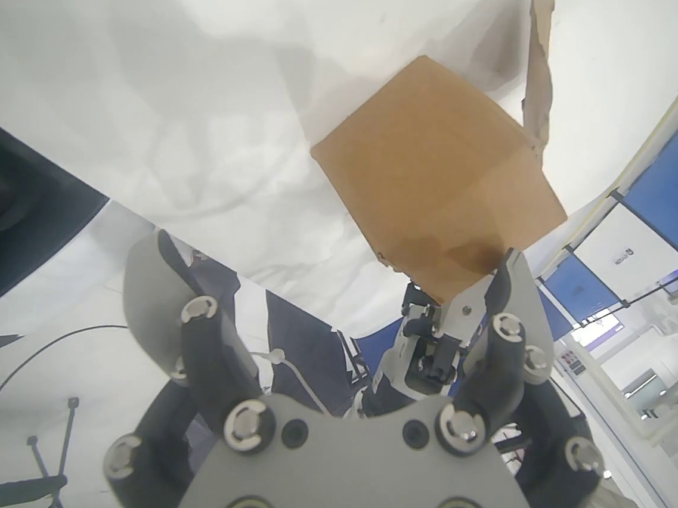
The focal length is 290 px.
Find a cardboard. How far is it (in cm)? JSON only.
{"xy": [443, 183], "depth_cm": 13.0}
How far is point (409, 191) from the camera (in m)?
0.135
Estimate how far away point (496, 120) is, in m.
0.124
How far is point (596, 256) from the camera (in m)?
3.735
